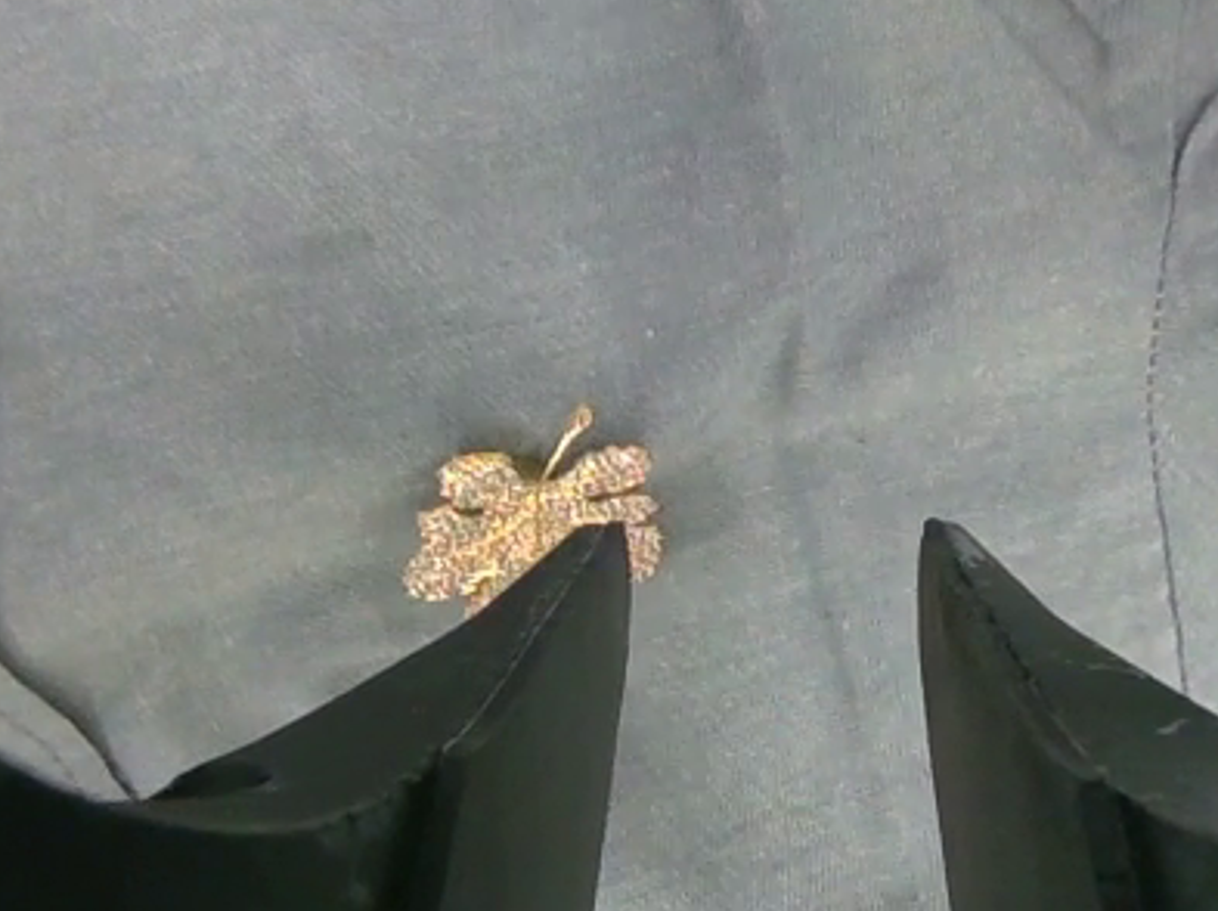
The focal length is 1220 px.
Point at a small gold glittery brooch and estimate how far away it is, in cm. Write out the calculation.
Position in the image: (506, 512)
Edge pixels: (419, 531), (638, 487)
Span in the image = √((638 - 419)² + (531 - 487)²) = 223 px
Physical span ≈ 3.5 cm
Depth = focal length × physical span / span in the image = 1220 × 3.5 / 223 = 19.1 cm
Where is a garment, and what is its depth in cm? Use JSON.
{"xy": [320, 69], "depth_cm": 17.7}
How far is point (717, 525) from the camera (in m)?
0.197
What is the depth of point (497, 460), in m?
0.187
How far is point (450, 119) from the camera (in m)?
0.182
